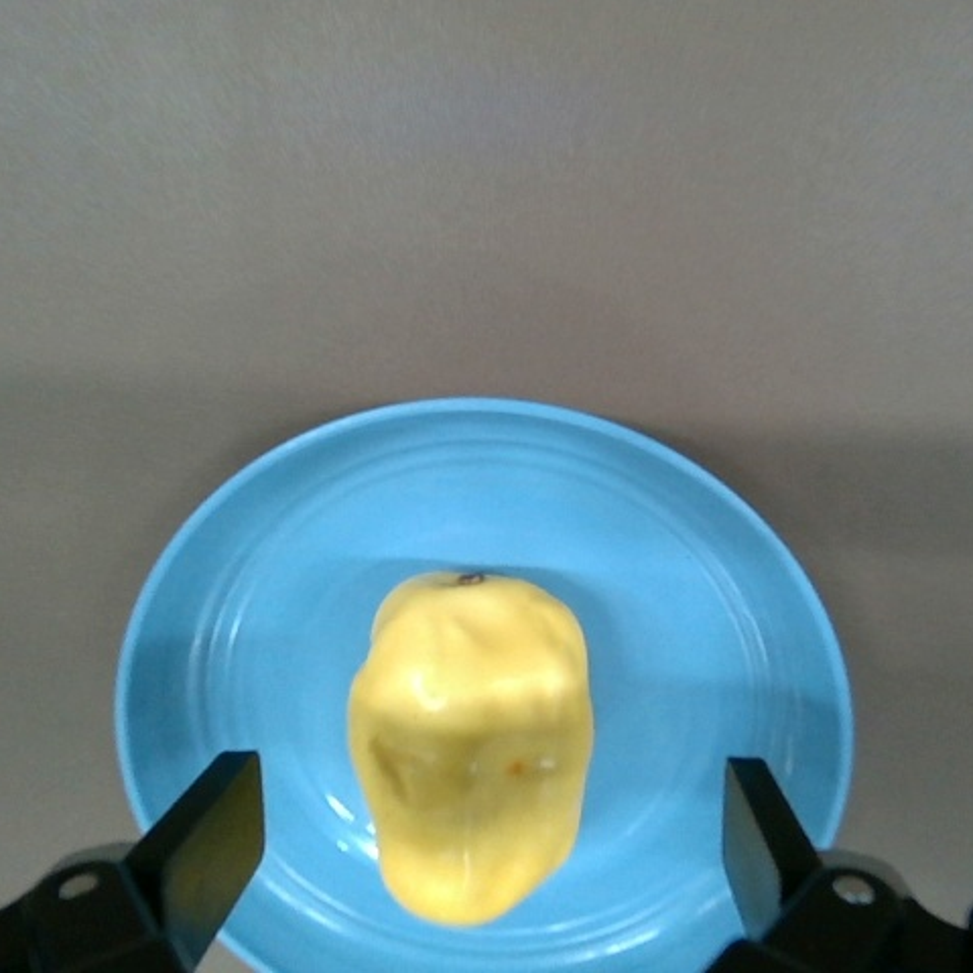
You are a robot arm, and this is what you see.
(1) Please estimate how far the blue plate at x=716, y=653 lies ahead of the gripper tips along its pointing axis. I need it in inches.
Solution: 2.0 in
(2) Tell me whether the blue plate sits left of the fingers.
Solution: no
